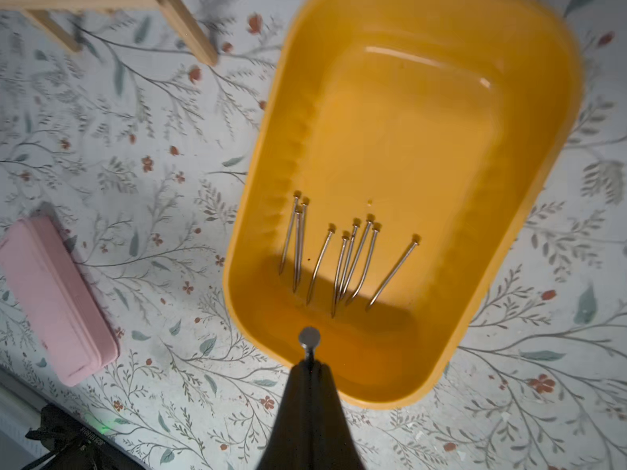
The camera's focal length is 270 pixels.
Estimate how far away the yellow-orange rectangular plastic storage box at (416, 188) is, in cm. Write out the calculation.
True size ≈ 16.3 cm
Edges: (264, 113), (515, 238)
Size in the image = √((515 - 264)² + (238 - 113)²) = 280 px
Distance = focal length · true size / size in the image = 270 · 16.3 / 280 = 15.7 cm
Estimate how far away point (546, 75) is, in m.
0.144
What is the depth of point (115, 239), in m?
0.323
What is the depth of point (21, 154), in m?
0.352
